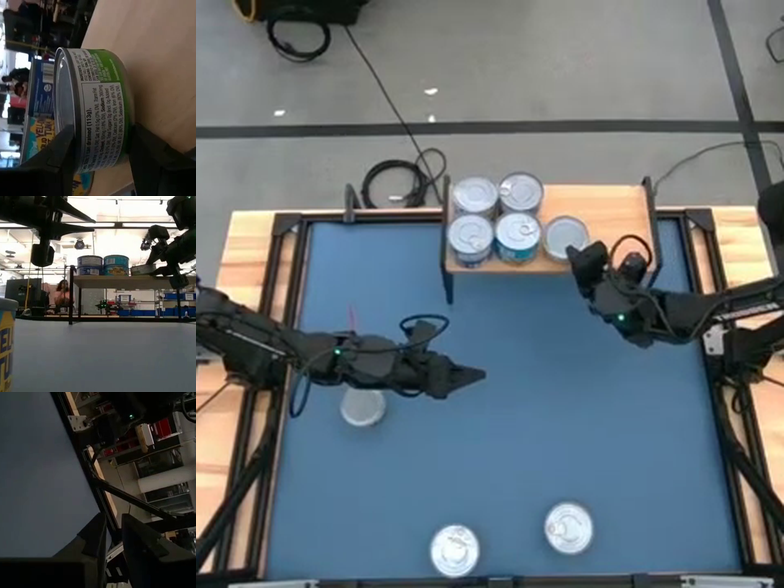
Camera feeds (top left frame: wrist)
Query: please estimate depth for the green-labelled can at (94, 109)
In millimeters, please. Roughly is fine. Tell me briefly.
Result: 89 millimeters.
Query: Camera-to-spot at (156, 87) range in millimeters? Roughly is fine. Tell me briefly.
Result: 102 millimeters, roughly.
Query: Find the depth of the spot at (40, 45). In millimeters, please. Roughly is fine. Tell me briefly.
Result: Depth: 2670 millimeters.
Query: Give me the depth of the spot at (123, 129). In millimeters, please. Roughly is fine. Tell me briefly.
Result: Roughly 95 millimeters.
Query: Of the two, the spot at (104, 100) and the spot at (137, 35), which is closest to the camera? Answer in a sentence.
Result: The spot at (104, 100) is nearer.
